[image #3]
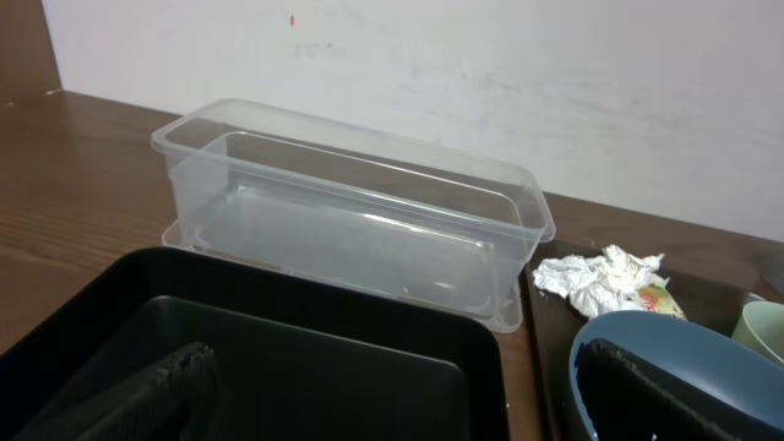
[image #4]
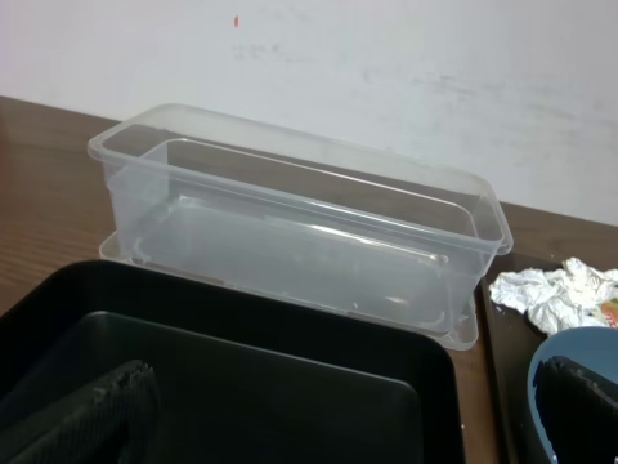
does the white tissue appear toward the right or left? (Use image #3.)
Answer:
right
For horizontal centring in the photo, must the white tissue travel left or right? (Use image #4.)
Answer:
left
